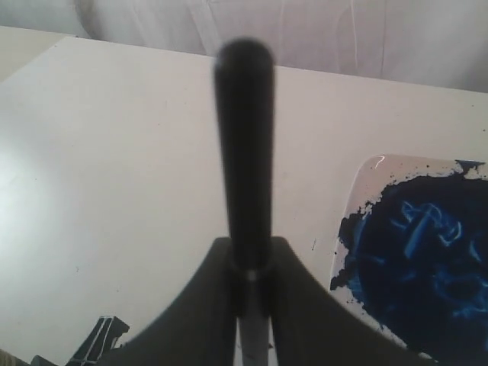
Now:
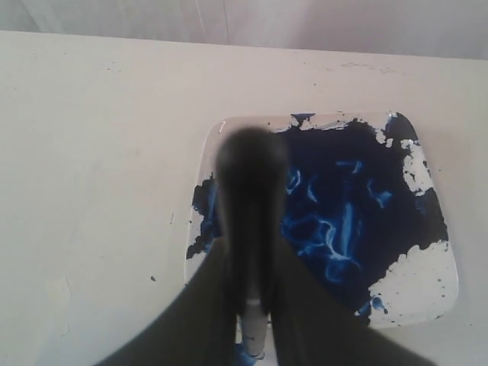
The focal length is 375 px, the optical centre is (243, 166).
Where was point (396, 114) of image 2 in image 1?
out of view
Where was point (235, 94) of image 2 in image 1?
[389, 131]
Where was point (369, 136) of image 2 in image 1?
out of view
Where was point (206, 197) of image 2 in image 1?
[351, 231]
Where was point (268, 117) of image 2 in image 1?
[428, 159]
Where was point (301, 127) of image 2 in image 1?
[466, 176]
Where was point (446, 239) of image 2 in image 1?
out of view
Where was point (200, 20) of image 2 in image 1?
[356, 53]
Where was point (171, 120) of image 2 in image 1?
[320, 149]
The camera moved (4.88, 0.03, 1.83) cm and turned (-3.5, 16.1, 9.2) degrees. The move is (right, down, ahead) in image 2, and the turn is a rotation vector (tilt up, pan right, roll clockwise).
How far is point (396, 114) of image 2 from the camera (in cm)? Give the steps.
Match in image 1: out of view, so can't triangulate
Estimated depth ≈ 43.1 cm
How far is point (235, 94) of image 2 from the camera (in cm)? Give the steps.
Match in image 1: (389, 131)
Lens distortion: small
Without the rotation = (389, 131) rotated by (3.5, -16.1, -9.2) degrees = (269, 97)
Shift in x = 269 − 235 = 34 px
Pixels from centre = 269 − 243 = 26 px
Depth = (focal length × move right − pixels from centre × move ahead) / shift = (375 × 4.88 − 26 × 1.83) / 34 = (1830 − 47.58) / 34 = 1782.42 / 34 = 52.4 cm
